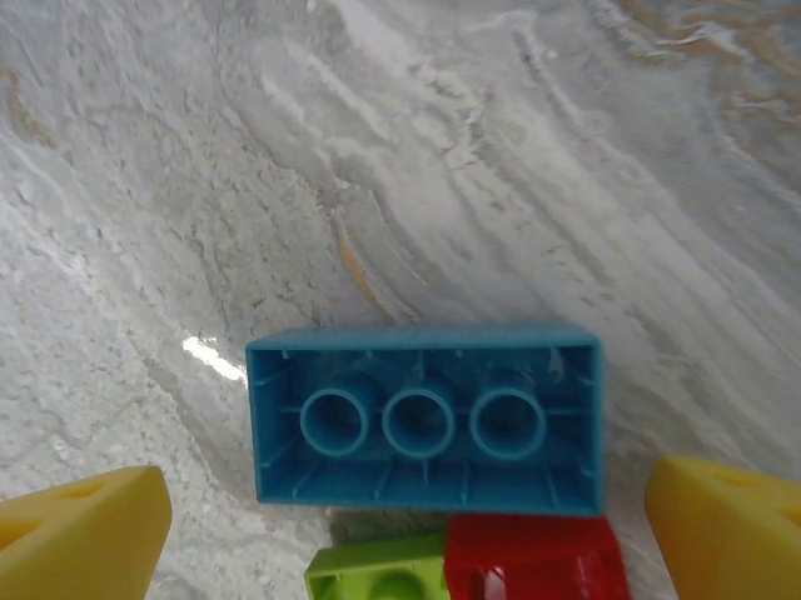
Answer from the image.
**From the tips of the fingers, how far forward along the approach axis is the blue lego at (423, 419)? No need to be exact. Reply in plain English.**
Ignoring sideways offset, the blue lego at (423, 419) is ahead of the fingertips along the approach axis by 1 cm.

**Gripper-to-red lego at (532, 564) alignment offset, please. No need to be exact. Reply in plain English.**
The alignment correction needed for the red lego at (532, 564) in the end effector's frame is 2 cm right and 1 cm down.

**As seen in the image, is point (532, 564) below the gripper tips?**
Yes.

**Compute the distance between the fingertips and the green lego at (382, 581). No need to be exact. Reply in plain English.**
The green lego at (382, 581) is located 3 cm from the end effector's fingertips.

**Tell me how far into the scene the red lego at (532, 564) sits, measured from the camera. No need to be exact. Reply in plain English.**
The photo places the red lego at (532, 564) at a depth of 9 cm.

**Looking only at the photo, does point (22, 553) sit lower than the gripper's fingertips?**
Yes.

